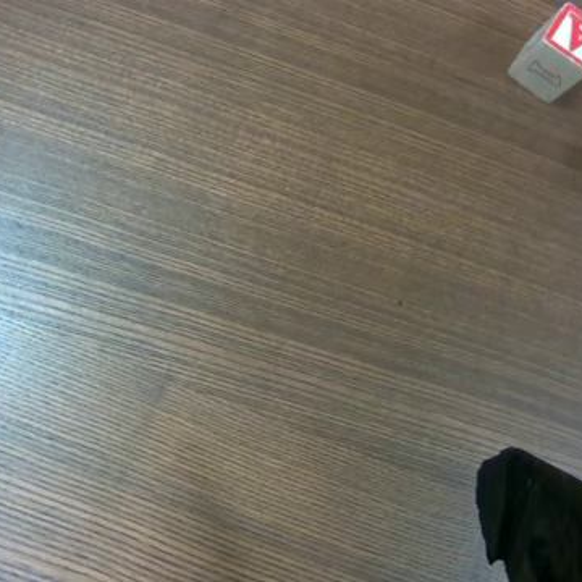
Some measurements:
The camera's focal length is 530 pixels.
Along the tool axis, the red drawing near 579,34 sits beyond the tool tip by 226 millimetres.
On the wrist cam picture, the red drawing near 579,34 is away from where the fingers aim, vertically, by 74 millimetres up.
